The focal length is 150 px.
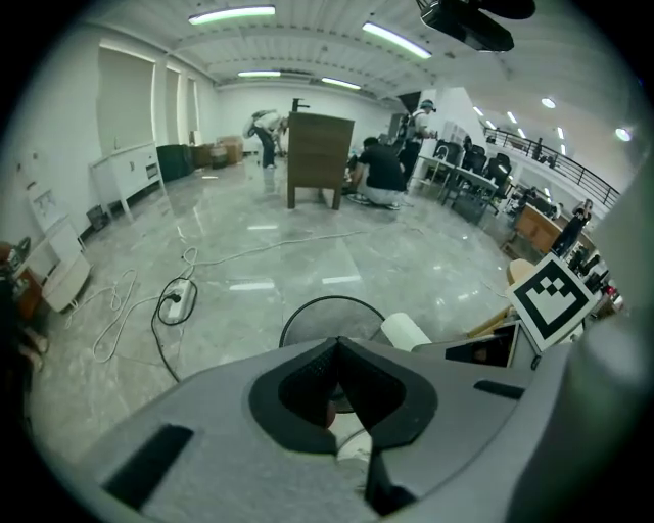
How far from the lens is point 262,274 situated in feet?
2.27

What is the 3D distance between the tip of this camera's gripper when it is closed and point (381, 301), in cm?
62.0

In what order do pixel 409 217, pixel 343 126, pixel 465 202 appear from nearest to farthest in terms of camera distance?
pixel 343 126 < pixel 409 217 < pixel 465 202

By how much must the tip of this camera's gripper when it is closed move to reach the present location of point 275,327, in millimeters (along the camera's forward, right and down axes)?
(409, -217, 186)

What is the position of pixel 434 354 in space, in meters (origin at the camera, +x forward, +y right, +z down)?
(0.129, 0.105, 0.097)

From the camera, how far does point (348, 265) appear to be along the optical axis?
2.724 feet

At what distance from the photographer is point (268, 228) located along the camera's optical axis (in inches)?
38.83

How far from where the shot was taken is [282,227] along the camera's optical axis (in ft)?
3.35

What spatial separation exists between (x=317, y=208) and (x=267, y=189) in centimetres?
73.8

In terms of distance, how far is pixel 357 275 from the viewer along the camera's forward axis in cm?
78.3

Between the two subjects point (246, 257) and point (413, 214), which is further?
point (413, 214)

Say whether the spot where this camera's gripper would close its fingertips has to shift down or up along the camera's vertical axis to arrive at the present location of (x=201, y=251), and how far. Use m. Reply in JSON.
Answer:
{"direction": "up", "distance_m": 0.110}

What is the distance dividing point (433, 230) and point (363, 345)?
5.658 ft

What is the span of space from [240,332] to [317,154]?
1.18 metres

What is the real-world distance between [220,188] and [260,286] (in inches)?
65.82

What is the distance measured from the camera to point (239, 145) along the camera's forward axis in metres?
2.62

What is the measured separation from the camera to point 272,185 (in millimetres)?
1711

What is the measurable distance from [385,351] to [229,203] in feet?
5.26

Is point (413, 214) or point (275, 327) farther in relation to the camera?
point (413, 214)

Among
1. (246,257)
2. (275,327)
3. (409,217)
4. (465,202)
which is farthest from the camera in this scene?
(465,202)

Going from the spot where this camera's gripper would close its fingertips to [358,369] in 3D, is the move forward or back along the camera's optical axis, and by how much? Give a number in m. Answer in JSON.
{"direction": "back", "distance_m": 0.028}

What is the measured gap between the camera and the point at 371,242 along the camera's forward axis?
103.7 centimetres

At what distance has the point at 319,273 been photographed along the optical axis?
2.474 ft

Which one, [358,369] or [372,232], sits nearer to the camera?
[358,369]

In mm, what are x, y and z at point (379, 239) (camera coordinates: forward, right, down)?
(1085, 335, -160)

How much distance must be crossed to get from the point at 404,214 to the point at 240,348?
181.3 cm

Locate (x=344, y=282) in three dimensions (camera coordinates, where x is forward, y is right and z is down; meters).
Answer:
(0.734, 0.056, 0.099)
